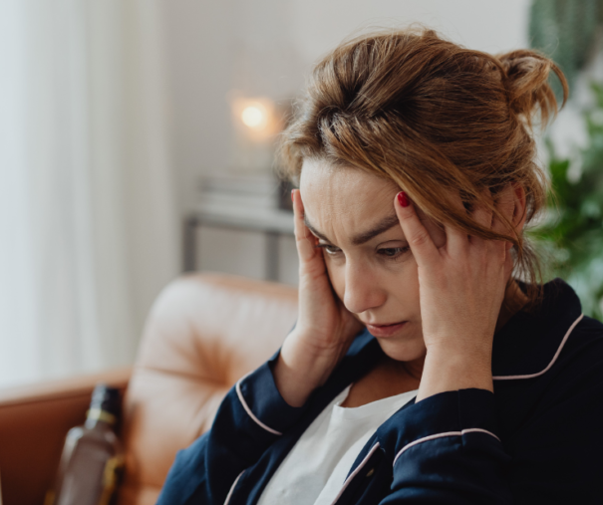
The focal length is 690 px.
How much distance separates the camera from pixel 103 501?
4.31 ft

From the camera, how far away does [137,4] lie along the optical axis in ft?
7.54

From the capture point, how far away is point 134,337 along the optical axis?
7.78 feet

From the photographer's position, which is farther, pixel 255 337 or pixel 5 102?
pixel 5 102

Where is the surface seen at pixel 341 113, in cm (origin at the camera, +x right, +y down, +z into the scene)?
(5, -16, 81)

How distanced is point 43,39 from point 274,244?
3.52ft

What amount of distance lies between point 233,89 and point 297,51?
0.96ft

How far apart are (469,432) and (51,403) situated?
935mm

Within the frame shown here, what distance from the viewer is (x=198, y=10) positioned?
274cm

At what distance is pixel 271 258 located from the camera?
2.61 meters

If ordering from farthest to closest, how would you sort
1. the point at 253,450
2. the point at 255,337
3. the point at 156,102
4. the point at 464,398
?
the point at 156,102 → the point at 255,337 → the point at 253,450 → the point at 464,398

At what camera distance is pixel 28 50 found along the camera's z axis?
2.07 metres

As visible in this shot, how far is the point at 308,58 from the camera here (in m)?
2.55

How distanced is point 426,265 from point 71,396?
91 centimetres

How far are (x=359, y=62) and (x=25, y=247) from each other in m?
1.65

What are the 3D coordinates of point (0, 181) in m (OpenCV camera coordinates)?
(-0.93, -0.22, 2.11)

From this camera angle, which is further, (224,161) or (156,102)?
(224,161)

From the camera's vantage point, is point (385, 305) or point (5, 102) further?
point (5, 102)

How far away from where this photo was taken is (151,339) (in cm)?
145

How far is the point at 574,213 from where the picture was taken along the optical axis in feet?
5.05

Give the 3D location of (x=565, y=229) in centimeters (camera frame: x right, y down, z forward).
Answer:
(58, -5, 154)

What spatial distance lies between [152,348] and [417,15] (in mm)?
1366

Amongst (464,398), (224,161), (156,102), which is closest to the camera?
(464,398)
